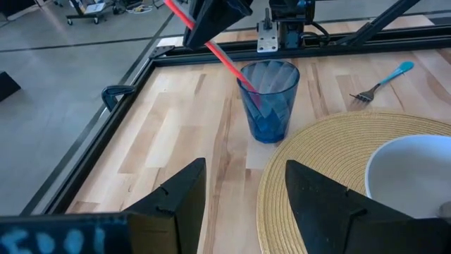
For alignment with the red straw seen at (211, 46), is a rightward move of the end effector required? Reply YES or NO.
NO
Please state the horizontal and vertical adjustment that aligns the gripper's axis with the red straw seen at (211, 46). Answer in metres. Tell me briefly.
Go 0.03 metres to the left and 0.06 metres up.
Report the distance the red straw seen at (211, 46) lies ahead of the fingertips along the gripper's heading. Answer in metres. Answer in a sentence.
In the pointing direction, the distance still to close between the jaws and the red straw seen at (211, 46) is 0.21 metres.
